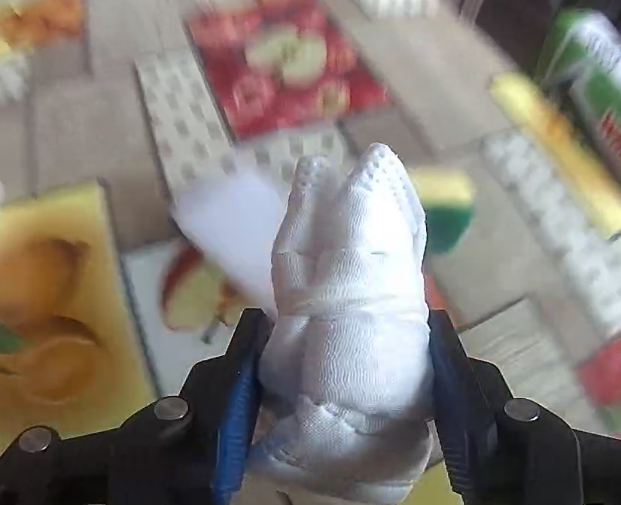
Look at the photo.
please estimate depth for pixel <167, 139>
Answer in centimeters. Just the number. 28.0
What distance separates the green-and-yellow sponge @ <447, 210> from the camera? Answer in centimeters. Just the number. 22.9
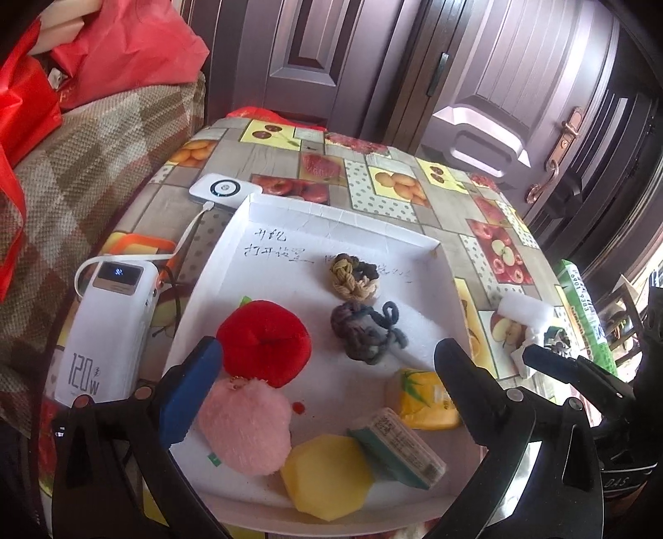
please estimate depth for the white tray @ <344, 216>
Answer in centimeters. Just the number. 29.8
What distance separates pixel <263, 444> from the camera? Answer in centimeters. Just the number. 12.5
